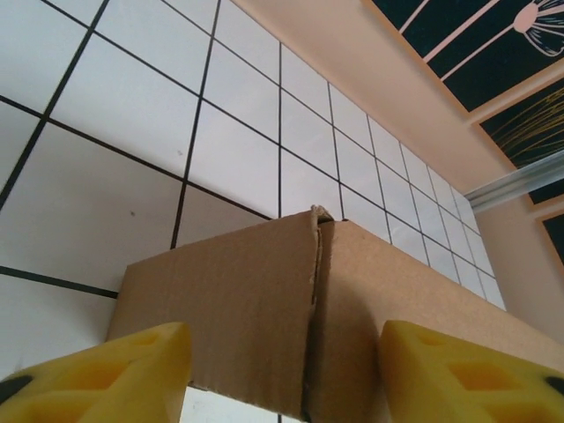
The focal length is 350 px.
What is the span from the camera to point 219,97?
347 millimetres

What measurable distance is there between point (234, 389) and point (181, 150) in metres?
0.225

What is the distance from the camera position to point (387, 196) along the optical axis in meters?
0.520

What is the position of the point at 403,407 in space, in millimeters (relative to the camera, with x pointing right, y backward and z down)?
(29, -80, 45)

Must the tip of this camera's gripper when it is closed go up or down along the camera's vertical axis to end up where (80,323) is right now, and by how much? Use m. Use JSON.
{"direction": "down", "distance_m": 0.026}

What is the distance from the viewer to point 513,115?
657mm

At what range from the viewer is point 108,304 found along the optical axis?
201 millimetres

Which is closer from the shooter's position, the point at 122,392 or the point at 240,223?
the point at 122,392

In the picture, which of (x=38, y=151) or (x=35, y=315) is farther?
(x=38, y=151)

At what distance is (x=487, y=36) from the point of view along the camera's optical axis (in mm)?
529

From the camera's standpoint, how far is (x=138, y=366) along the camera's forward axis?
69mm

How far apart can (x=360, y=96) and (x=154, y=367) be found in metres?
0.607

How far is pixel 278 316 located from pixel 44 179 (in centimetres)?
18.5

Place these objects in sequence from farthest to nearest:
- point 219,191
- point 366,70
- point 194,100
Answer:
point 366,70, point 194,100, point 219,191

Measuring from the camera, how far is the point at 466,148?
731 mm

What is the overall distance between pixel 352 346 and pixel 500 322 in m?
0.107

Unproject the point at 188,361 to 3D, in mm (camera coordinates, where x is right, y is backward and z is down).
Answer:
(-25, -95, 41)

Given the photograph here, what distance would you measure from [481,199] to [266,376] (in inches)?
35.93

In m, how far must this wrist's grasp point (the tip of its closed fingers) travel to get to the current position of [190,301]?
0.053

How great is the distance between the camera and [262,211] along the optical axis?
0.321m

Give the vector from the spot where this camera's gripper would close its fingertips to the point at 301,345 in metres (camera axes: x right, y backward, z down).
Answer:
(0.004, 0.012, -0.003)

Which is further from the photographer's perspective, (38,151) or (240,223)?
(240,223)

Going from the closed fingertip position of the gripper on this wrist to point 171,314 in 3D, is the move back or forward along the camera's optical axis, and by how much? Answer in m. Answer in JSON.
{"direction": "forward", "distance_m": 0.048}

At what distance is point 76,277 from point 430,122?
660 mm

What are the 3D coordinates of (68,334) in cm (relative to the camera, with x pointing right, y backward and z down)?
(-11.1, -18.1, 6.3)

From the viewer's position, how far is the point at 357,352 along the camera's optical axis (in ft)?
0.281

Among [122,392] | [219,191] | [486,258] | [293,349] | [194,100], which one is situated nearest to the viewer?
[122,392]
